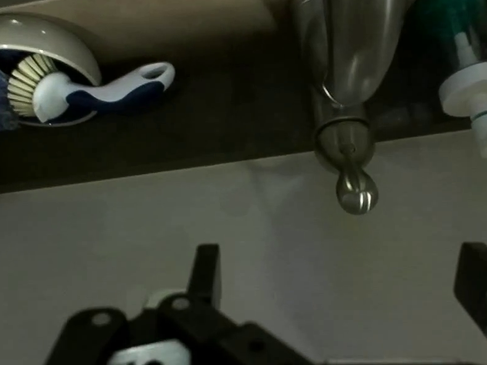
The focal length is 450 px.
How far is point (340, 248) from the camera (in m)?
0.456
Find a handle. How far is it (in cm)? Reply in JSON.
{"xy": [132, 92], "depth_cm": 44.0}
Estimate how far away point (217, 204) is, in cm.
48.4
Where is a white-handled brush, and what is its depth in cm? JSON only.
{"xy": [42, 89], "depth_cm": 42.4}
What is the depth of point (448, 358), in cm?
41.6
